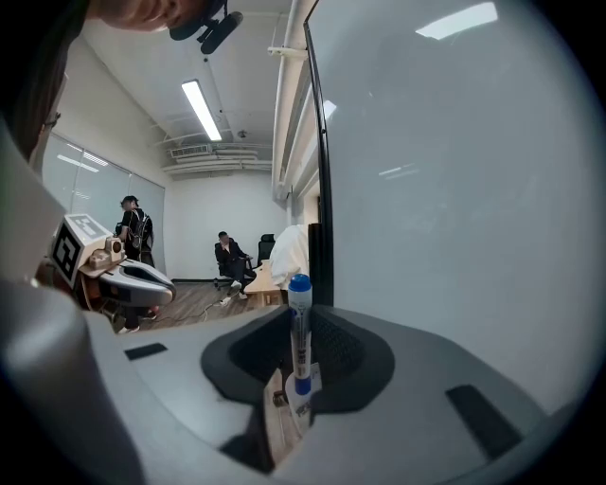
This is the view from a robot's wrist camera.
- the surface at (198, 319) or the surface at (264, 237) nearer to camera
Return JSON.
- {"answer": "surface at (198, 319)"}
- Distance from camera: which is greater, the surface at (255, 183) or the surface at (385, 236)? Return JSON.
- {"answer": "surface at (255, 183)"}
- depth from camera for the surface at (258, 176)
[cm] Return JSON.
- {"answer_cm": 312}
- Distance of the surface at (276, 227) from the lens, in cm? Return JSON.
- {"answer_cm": 322}
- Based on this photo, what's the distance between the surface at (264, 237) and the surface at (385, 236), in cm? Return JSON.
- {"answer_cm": 301}
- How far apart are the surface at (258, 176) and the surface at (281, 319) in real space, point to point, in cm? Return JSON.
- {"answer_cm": 354}
